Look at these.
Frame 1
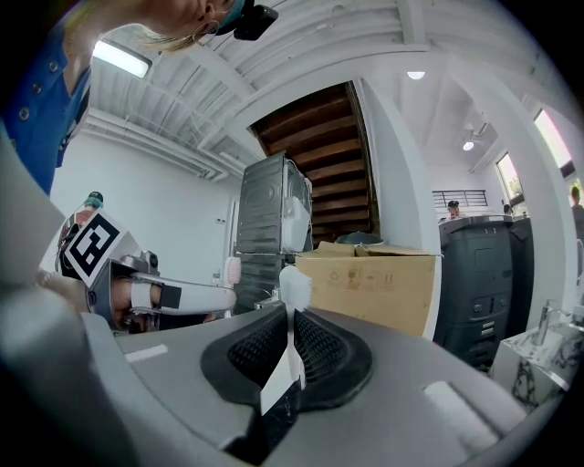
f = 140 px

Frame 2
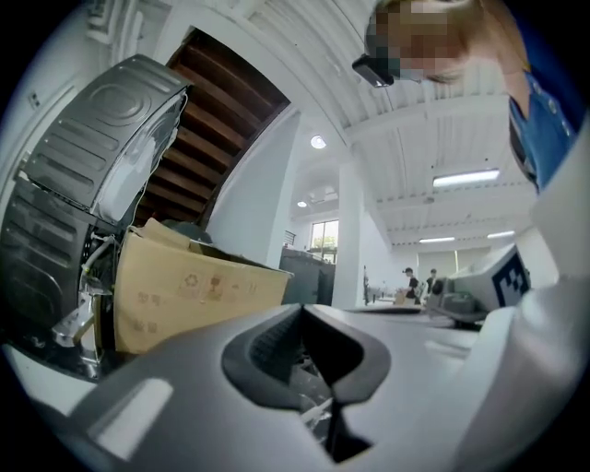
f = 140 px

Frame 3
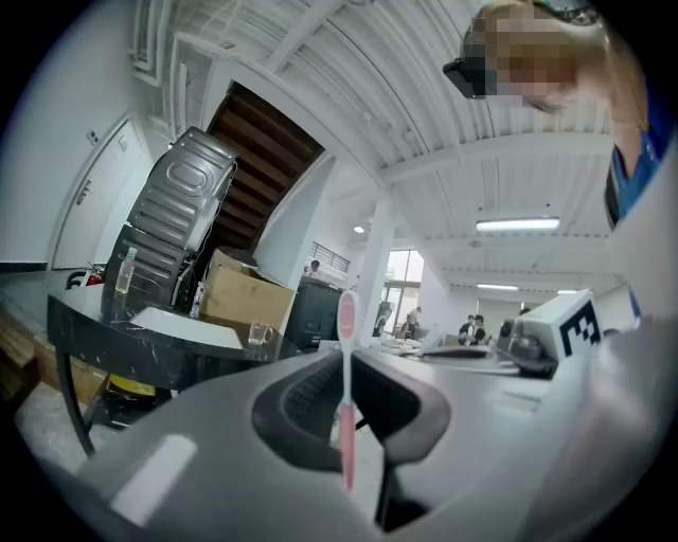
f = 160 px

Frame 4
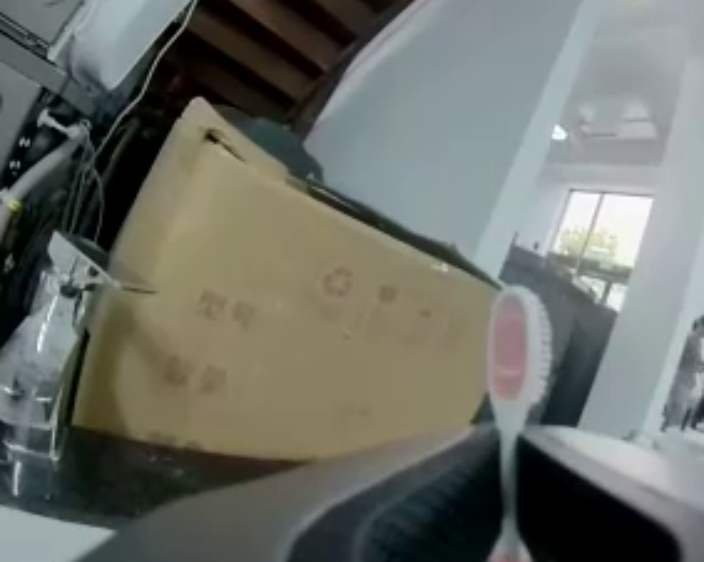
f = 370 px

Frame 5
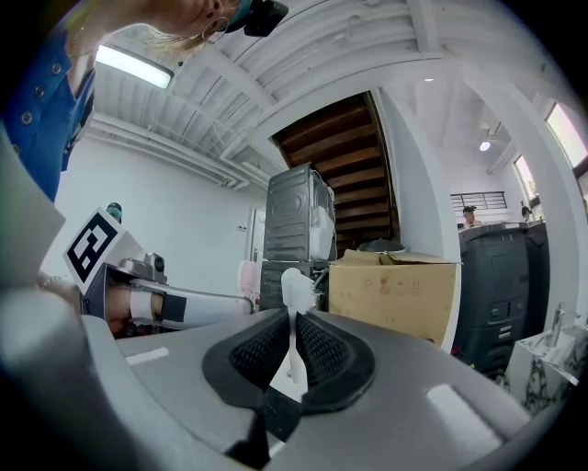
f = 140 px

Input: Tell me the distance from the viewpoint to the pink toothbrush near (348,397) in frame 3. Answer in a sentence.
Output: The camera is 0.10 metres from the pink toothbrush near (348,397) in frame 3.
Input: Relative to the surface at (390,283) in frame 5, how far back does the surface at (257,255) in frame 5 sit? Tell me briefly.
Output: by 2.57 metres
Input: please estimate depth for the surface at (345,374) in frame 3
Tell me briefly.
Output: Approximately 0.10 metres.
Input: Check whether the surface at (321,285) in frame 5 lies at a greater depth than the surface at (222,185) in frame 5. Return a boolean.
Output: False
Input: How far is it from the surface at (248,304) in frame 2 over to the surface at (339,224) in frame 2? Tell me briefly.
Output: 1.34 metres
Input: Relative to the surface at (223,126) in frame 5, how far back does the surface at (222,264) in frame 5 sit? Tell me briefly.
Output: 0.92 metres, approximately.
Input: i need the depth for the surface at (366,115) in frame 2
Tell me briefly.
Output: About 1.28 metres from the camera.
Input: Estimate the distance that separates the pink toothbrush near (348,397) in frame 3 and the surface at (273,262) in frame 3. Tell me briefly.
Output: Estimated: 1.86 metres.
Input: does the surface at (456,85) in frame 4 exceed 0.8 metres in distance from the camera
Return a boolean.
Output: True
